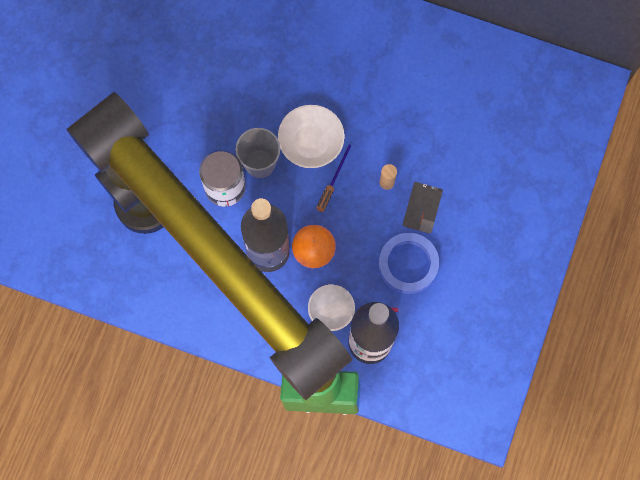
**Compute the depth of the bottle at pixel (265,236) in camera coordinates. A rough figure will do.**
1.9 m

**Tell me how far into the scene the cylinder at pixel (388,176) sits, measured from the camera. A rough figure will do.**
2.1 m

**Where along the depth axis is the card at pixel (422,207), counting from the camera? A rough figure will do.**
2.2 m

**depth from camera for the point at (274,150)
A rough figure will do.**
2.2 m

